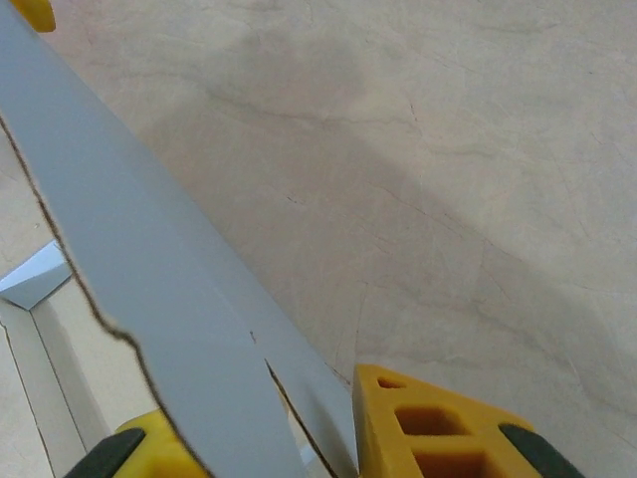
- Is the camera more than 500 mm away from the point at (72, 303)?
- no
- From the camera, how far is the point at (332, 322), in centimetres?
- I'd estimate 23 cm.
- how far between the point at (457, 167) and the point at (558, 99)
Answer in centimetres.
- The distance is about 9 cm.
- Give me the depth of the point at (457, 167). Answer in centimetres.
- About 26 cm.
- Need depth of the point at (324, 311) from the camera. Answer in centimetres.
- 23 cm.
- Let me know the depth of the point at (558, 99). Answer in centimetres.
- I'd estimate 27 cm.
